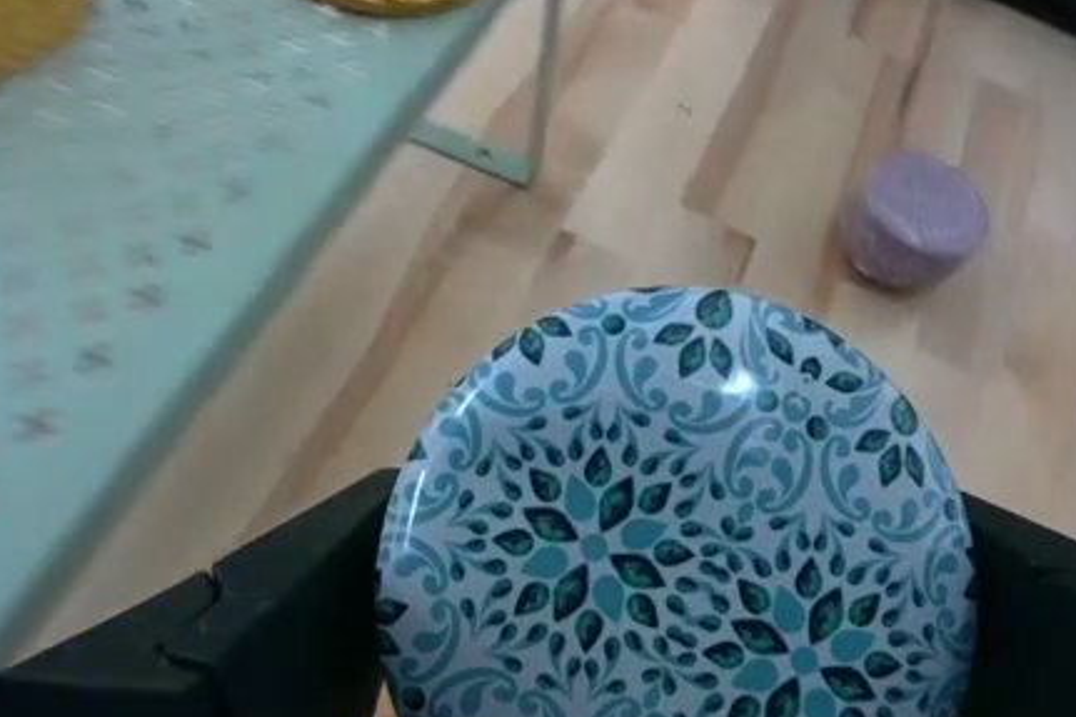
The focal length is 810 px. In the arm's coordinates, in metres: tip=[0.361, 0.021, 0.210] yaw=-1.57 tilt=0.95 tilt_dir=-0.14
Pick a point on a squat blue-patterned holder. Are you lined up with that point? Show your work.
Squat blue-patterned holder: at (685, 543)
Going straight down, the gripper lands at: (653, 505)
Offset right in the picture ≈ -0.005 m (as if seen from straight overhead; perspective puts the point's pixel right of the landing spot)
Offset up in the picture ≈ -0.016 m
Picture right, in the arm's axes = (cos(yaw), sin(yaw)) = (cos(-1.57), sin(-1.57)) = (0.001, -1.000)
Picture up, in the arm's axes = (-sin(yaw), cos(yaw)) = (1.000, 0.001)
Move = offset right · picture right + offset up · picture up = -0.005 · (0.001, -1.000) + (-0.016) · (1.000, 0.001) = (-0.016, 0.005) m
Goal = tip + move = (0.361, 0.021) + (-0.016, 0.005) = (0.345, 0.026) m
Distance to move = √((-0.016)² + 0.005²) = 0.017 m
Lined up (within 0.02 m)? 0.017 < 0.02, so yes
